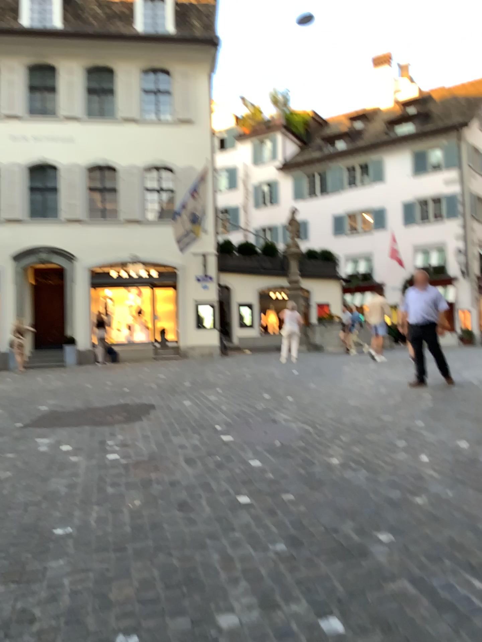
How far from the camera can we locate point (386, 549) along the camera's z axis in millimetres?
2959

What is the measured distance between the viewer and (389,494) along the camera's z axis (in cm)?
379

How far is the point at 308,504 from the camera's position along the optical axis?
11.9 ft

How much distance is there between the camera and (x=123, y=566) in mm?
2740

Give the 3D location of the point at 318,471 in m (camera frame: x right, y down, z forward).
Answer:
(0.64, 1.29, 4.30)

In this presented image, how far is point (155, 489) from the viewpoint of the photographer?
12.9ft

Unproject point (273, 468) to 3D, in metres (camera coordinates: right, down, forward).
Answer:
(0.28, 1.29, 4.38)

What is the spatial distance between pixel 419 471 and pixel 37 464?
324 cm

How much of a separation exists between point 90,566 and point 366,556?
58.0 inches

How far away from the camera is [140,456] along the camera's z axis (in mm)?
4770

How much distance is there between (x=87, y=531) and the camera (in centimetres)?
318

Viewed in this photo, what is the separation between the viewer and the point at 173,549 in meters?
2.94

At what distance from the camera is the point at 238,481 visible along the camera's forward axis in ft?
13.4

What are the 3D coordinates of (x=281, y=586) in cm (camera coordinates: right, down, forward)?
(20, 133, 256)
